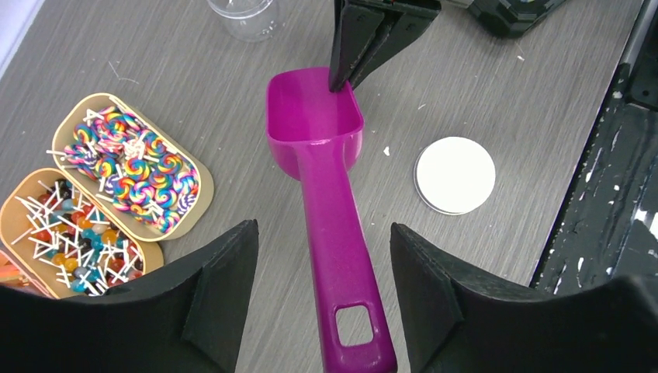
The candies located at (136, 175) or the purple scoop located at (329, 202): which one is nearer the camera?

The purple scoop.

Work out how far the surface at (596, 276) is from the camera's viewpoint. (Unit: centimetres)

33.8 centimetres.

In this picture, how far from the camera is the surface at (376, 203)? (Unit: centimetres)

37.3 centimetres.

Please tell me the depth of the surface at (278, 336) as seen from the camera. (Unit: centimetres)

36.5 centimetres.

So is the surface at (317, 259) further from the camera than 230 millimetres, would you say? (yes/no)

No.

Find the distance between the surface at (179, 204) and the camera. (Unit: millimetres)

380 millimetres.

